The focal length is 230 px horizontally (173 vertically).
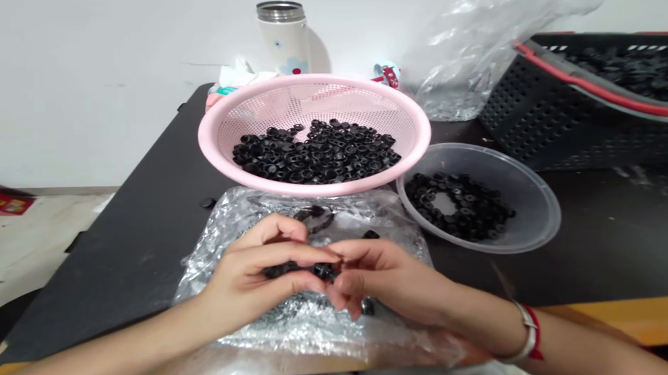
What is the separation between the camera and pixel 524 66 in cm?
28.1

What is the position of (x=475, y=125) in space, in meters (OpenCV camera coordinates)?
(0.285, -0.166, 0.417)

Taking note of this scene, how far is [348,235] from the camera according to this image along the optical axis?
0.288 meters

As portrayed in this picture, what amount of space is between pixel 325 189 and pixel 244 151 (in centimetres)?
16.3

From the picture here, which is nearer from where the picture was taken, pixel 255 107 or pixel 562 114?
pixel 562 114

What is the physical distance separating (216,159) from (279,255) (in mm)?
151

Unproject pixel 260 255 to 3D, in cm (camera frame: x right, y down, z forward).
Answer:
(-5.3, 6.4, 18.0)

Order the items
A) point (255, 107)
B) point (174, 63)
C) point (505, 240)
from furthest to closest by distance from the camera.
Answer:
1. point (174, 63)
2. point (255, 107)
3. point (505, 240)

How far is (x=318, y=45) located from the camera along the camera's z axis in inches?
15.20

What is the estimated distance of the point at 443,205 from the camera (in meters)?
0.329

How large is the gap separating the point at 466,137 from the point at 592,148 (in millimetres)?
166

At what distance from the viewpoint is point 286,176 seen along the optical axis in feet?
0.930

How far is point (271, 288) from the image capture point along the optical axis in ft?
0.593

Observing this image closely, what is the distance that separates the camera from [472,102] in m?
0.407

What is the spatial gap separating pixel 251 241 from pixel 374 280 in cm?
10.5

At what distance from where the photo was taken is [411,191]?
0.998 ft

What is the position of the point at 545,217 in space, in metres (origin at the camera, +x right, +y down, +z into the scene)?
(0.223, 0.041, 0.232)

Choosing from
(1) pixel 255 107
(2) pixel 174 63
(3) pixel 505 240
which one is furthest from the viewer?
(2) pixel 174 63

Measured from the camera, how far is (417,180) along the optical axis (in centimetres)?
31.1

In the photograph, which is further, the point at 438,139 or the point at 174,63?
the point at 174,63

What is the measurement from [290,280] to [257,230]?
0.187ft

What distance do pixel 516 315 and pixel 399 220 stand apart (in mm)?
145
